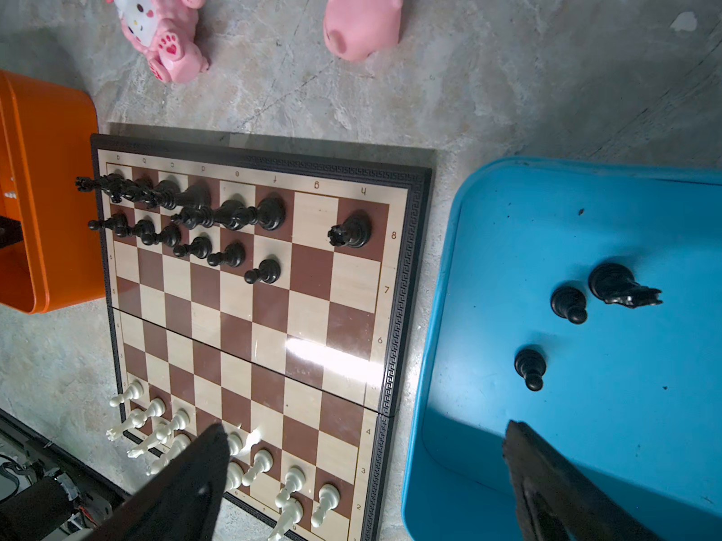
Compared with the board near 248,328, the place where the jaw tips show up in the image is lower.
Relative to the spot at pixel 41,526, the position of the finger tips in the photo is higher.
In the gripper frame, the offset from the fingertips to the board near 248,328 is 85 millimetres to the left, 54 millimetres down and 123 millimetres forward.
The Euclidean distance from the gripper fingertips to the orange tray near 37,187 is 317 millimetres.
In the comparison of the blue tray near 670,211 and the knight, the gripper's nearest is the knight.
